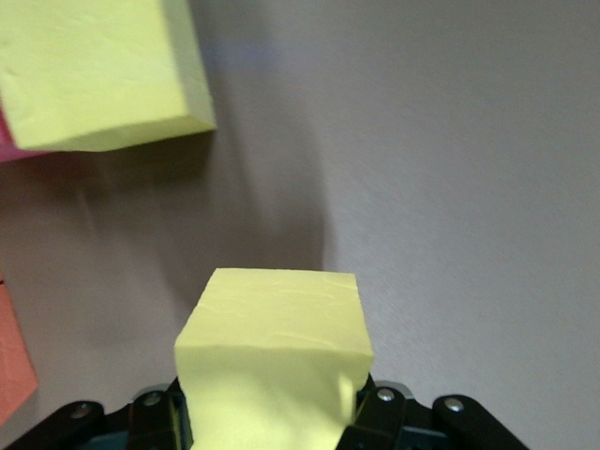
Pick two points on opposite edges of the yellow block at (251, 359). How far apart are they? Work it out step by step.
Actual size: about 5.9 cm
Edges: (175, 359), (371, 359)
Size in pixels = 371 - 175 = 196 px
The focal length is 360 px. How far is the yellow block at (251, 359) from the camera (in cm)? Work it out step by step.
Depth = focal length * actual size / size in pixels = 360 * 5.9 / 196 = 10.8 cm
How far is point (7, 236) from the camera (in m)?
0.188
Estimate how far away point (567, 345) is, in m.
0.219
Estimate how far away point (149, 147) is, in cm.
18.4
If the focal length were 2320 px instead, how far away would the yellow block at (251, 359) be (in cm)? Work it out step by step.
Depth = focal length * actual size / size in pixels = 2320 * 5.9 / 196 = 69.8 cm
